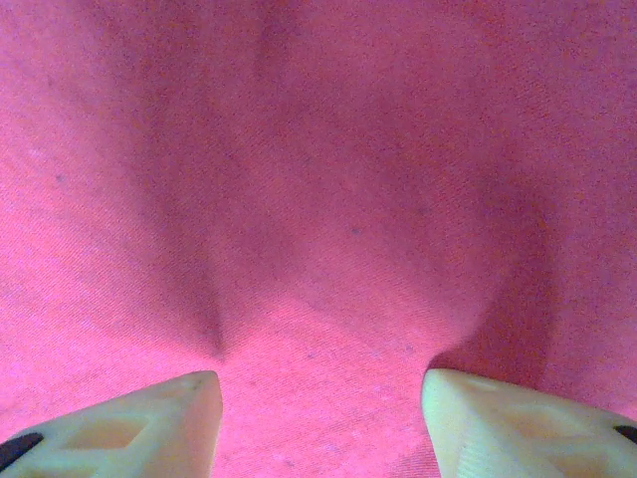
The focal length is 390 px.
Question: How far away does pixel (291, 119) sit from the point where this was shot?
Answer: 7.4 cm

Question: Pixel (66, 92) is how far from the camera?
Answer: 8.2 cm

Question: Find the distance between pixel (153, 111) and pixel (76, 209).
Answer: 3.5 cm

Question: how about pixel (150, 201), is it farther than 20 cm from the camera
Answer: no

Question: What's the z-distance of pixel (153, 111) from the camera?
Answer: 7.9 cm

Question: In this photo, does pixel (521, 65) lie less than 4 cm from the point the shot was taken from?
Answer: no

